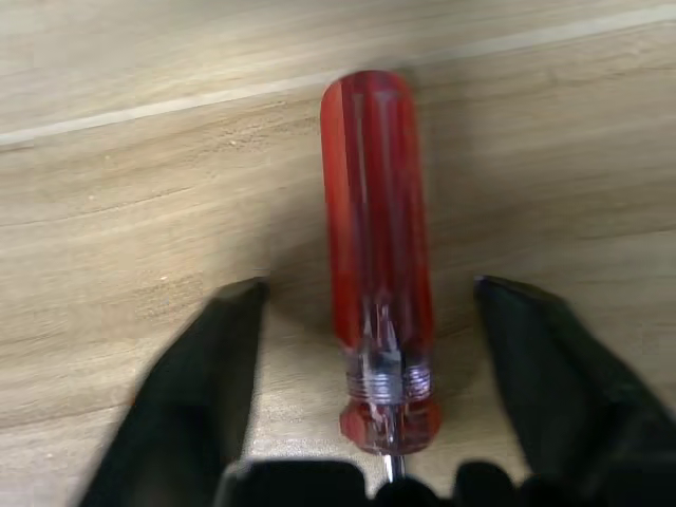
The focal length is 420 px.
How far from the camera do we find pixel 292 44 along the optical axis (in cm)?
11.5

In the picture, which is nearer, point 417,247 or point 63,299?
point 417,247

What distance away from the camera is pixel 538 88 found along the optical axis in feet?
0.357

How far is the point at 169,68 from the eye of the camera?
0.387 ft

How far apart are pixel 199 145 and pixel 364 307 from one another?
0.066 meters

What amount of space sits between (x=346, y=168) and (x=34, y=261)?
0.095 metres

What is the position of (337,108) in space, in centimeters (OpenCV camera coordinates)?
(0.0, -3.4, 9.5)

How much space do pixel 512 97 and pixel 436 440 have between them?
0.092 metres

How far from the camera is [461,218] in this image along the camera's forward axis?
10.8 cm

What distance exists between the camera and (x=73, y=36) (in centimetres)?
12.1

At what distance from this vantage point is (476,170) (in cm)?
10.8

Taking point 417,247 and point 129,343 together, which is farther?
point 129,343

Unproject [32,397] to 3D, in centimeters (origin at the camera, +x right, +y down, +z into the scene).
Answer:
(-8.6, 4.0, 11.6)

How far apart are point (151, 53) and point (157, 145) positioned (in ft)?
0.090

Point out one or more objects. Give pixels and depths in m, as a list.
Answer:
- red-handled screwdriver (378,242): 0.092 m

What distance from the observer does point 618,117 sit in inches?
4.21

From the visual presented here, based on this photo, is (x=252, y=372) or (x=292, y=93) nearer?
(x=252, y=372)

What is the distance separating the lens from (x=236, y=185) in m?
0.114
